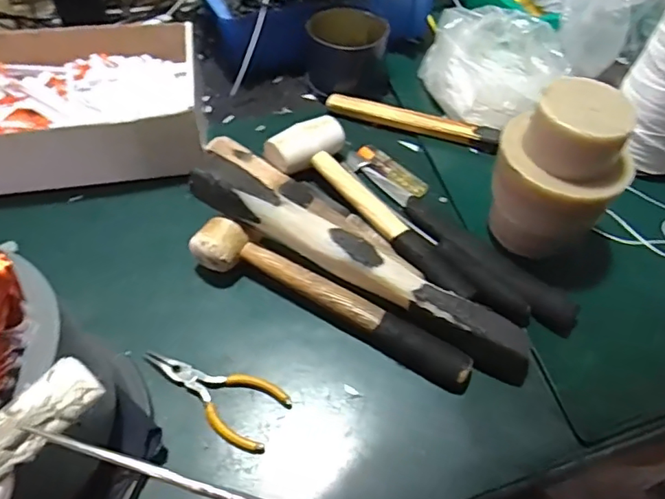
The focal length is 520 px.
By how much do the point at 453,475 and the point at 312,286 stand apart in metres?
0.19

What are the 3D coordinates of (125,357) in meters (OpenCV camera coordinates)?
(-0.167, 0.087, 0.437)

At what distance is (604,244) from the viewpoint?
0.52 metres

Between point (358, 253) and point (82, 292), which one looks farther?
point (82, 292)

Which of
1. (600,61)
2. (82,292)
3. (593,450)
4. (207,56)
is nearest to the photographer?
(593,450)

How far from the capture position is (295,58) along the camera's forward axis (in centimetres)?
68.6

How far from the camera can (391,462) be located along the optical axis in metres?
0.39

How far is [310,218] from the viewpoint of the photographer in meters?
0.46

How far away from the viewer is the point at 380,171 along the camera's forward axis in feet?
1.87

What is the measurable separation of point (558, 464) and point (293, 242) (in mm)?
273

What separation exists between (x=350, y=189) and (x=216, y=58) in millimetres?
331

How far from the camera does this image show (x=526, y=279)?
0.47 meters

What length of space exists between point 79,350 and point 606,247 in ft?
1.61

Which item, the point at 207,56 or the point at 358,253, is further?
the point at 207,56

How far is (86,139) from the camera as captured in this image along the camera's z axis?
0.52 m

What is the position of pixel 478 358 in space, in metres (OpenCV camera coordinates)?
(0.118, 0.088, 0.415)

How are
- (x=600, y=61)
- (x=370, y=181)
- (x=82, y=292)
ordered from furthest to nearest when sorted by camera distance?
(x=600, y=61) > (x=370, y=181) > (x=82, y=292)

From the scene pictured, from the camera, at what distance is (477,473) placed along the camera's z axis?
385mm

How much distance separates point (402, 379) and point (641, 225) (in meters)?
0.32

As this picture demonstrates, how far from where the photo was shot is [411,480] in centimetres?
38.4

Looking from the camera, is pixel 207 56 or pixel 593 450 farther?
pixel 207 56

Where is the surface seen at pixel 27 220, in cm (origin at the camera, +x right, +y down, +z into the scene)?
(-30.1, -2.9, 54.0)

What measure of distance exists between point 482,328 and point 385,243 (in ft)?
0.43
